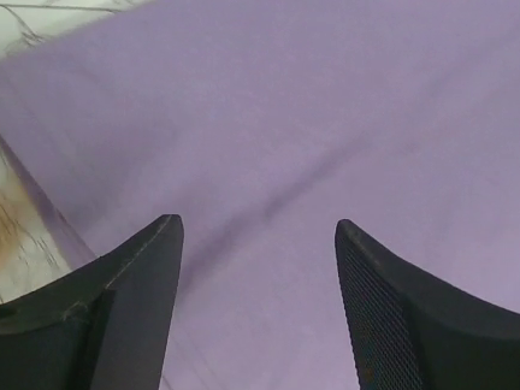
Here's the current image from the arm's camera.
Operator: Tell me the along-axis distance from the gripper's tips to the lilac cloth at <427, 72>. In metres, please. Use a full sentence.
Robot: The lilac cloth at <427, 72> lies ahead of the gripper tips, along the gripper axis, by 0.128 m.
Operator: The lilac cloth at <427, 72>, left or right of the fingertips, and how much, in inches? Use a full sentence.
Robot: The left-right offset of the lilac cloth at <427, 72> with respect to the end effector is 3.7 in right.
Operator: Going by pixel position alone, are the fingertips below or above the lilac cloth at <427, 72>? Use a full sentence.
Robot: In the image, the fingertips are below the lilac cloth at <427, 72>.
